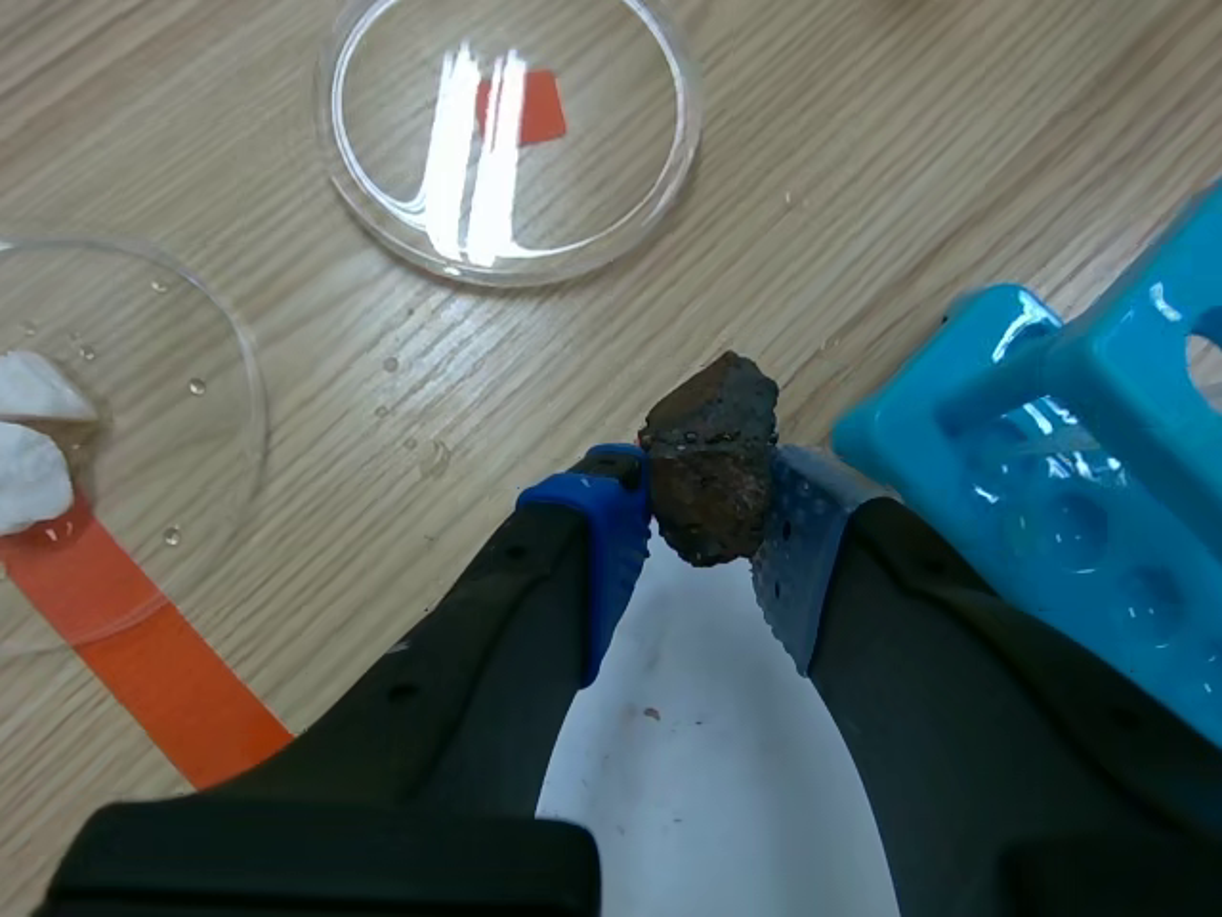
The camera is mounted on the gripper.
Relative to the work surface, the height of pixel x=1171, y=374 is 0.07 meters.
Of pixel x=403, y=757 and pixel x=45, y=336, pixel x=403, y=757 is higher.
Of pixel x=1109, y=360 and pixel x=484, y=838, pixel x=484, y=838 is higher.
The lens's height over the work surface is 0.17 meters.
